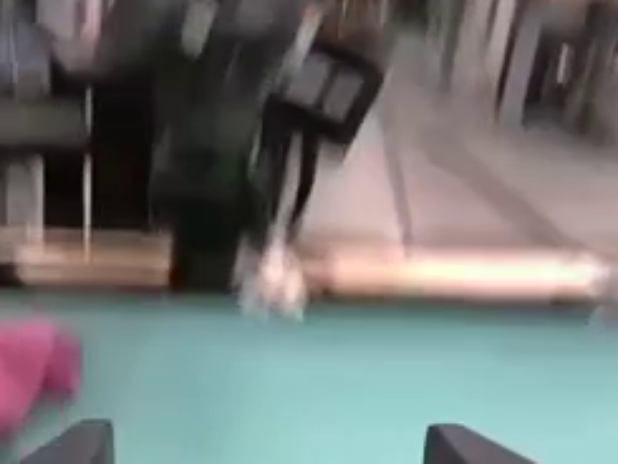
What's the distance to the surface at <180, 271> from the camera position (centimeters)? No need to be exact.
72
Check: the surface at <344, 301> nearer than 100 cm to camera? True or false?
true
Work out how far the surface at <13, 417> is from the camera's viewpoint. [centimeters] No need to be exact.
51
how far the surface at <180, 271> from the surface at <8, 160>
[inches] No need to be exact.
15
